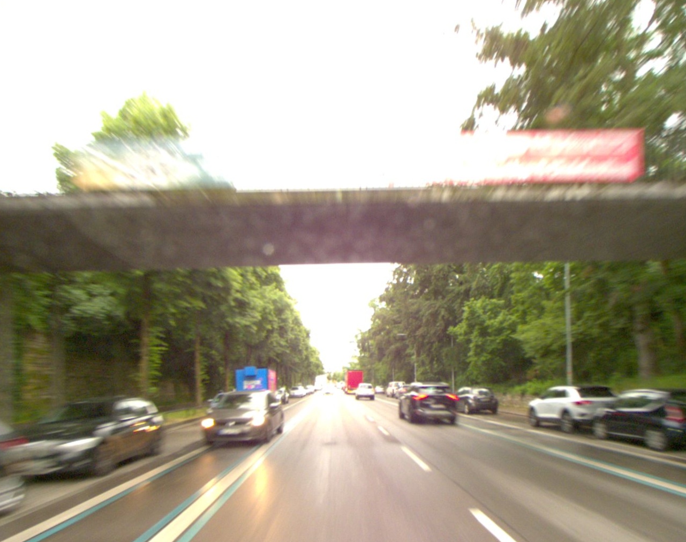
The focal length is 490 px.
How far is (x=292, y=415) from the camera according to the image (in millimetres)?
24947

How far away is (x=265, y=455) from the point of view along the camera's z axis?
430 inches

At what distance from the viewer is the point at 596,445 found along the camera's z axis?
12.5 m

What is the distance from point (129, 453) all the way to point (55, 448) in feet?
5.85

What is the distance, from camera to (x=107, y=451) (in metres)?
8.58

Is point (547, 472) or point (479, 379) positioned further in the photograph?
point (479, 379)

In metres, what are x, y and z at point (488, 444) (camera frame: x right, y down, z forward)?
(4.05, 4.73, 12.70)

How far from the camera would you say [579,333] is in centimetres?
2241

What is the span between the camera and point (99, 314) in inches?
920

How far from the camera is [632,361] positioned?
26221 mm

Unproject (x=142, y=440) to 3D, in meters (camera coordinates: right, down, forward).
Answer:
(-4.31, 3.61, 9.98)

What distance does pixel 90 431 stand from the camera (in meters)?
8.81

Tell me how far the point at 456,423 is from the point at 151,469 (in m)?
11.3

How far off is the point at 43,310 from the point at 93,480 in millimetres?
16680

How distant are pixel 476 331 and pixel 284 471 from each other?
25783mm

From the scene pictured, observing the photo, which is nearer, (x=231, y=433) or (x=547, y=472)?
(x=547, y=472)

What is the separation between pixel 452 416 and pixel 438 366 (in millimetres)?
31477

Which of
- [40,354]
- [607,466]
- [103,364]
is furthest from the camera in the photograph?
[103,364]

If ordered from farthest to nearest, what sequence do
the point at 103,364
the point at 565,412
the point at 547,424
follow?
the point at 103,364
the point at 547,424
the point at 565,412

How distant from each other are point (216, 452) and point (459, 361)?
3387 cm

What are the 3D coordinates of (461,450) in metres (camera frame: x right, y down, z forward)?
(2.96, 4.36, 11.34)

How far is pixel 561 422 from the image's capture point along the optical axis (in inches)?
602

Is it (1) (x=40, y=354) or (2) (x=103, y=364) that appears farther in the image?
(2) (x=103, y=364)
